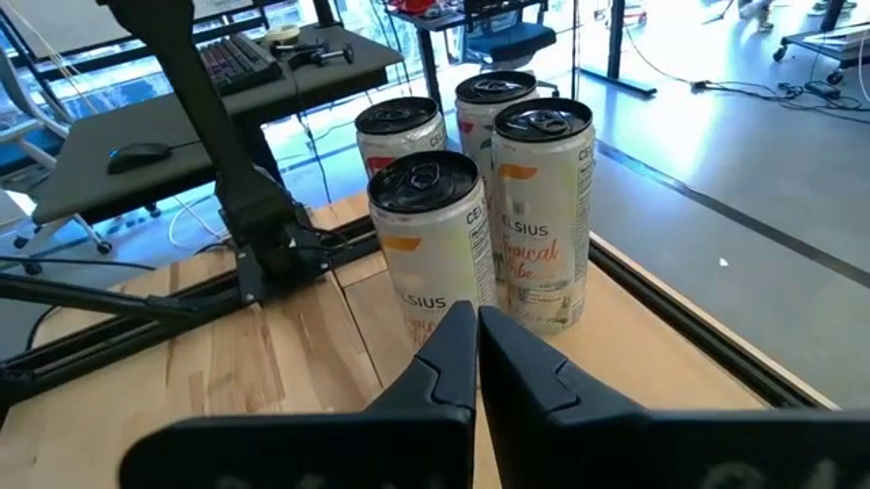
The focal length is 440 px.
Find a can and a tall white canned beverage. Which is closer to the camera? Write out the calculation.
Can: at (427, 196), depth ≈ 20.1 cm
Tall white canned beverage: at (545, 133), depth ≈ 23.2 cm
Depths: 20.1 < 23.2
Answer: can
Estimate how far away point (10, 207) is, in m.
2.43
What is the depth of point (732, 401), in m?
0.26
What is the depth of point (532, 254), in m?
0.27
